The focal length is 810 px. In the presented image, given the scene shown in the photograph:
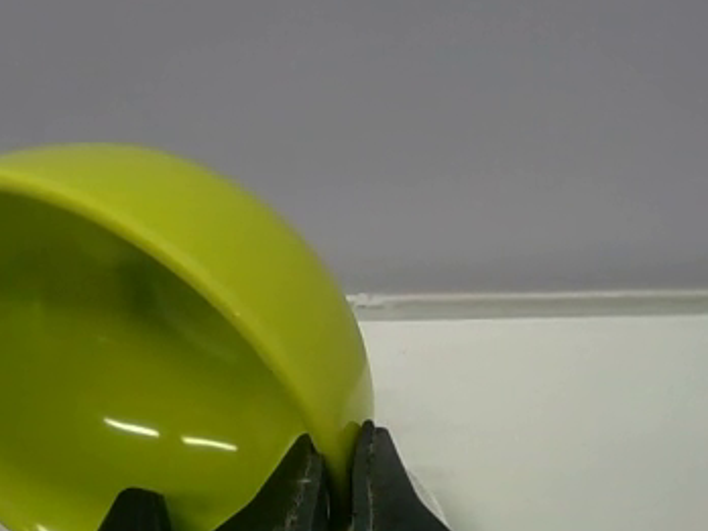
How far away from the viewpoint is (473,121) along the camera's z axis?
0.608 metres

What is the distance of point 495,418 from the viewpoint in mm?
630

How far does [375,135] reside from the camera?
0.633 meters

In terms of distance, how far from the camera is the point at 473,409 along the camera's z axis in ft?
2.105

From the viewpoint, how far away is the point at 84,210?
12.4cm

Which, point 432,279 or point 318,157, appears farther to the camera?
point 432,279

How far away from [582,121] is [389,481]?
524mm

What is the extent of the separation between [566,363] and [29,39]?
19.20 inches

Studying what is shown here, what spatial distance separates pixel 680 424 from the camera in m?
0.591

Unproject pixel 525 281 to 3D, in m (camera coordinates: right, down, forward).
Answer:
(0.155, 0.015, 0.722)

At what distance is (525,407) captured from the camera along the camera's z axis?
0.631 m

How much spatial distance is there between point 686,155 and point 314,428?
1.777 ft

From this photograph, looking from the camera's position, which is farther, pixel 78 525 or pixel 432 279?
pixel 432 279

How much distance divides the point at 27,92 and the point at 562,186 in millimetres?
432

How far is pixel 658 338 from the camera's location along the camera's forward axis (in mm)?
651

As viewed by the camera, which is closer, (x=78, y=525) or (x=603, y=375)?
(x=78, y=525)

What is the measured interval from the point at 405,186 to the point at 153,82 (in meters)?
0.212

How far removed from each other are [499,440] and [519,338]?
103 mm

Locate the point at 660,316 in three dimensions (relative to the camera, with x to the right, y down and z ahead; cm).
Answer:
(25.7, 4.3, 66.7)

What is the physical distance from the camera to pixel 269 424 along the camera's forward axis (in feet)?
0.661

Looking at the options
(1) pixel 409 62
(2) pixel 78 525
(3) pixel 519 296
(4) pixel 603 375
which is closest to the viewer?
(2) pixel 78 525

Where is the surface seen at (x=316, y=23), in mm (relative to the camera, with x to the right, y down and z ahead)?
(-25, -165, 572)

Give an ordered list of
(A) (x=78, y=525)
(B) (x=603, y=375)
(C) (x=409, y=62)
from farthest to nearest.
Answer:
(B) (x=603, y=375) → (C) (x=409, y=62) → (A) (x=78, y=525)
